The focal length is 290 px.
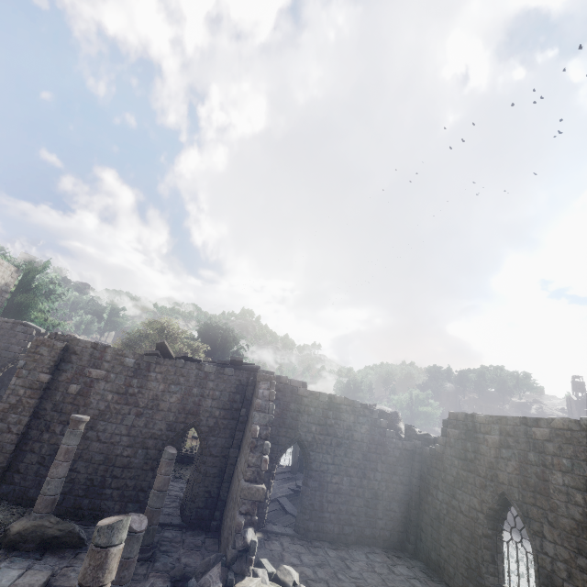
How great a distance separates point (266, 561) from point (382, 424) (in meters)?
8.77

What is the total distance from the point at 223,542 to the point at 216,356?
3132 cm

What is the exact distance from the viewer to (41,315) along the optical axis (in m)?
28.2

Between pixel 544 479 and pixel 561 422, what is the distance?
201 centimetres

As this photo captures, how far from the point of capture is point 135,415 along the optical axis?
13.8 metres

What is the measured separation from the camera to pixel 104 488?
41.4ft

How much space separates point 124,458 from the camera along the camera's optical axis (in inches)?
517

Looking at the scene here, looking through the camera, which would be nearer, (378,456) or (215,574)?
(215,574)

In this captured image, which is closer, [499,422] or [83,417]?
[83,417]

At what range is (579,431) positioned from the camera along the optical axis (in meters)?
9.18

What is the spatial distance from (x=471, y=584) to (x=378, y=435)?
6.26 meters

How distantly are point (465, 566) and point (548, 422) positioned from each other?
695 cm

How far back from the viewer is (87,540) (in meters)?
10.5

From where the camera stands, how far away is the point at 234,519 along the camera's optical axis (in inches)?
377

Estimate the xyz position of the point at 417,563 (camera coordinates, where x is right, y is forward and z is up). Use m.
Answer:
(5.70, 13.46, -12.39)

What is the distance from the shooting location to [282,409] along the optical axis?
15273 millimetres

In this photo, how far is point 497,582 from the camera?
10672 mm

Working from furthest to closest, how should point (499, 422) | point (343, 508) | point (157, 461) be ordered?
point (343, 508) > point (157, 461) > point (499, 422)

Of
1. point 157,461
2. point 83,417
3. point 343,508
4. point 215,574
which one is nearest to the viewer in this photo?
point 215,574

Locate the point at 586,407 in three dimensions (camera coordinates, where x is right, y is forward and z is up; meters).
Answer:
(66.21, 66.31, -25.80)

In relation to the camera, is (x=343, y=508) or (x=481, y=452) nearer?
(x=481, y=452)

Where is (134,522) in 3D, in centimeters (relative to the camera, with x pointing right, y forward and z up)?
(-411, 758, -591)

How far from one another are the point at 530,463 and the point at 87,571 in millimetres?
13007
